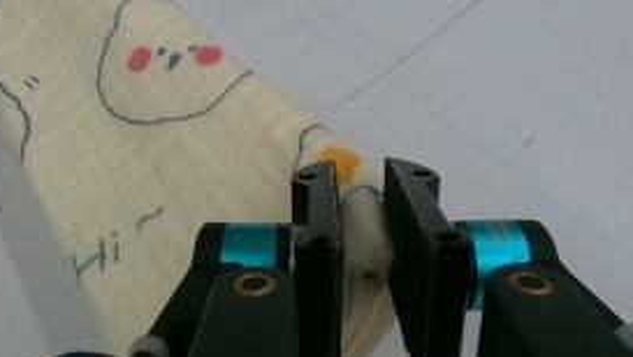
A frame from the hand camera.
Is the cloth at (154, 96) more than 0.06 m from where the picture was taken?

yes

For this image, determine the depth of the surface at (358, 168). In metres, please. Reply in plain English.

The camera is separated from the surface at (358, 168) by 0.11 m.

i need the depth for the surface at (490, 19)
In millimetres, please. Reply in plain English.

Relative to the camera, the surface at (490, 19) sits at a depth of 194 mm.

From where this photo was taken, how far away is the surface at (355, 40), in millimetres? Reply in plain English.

The distance between the lens and the surface at (355, 40) is 195 mm.

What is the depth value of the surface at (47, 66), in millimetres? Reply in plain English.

From the viewpoint of this photo, the surface at (47, 66) is 160 mm away.

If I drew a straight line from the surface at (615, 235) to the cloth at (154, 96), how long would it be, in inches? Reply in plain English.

From the surface at (615, 235) to the cloth at (154, 96) it is 5 in.

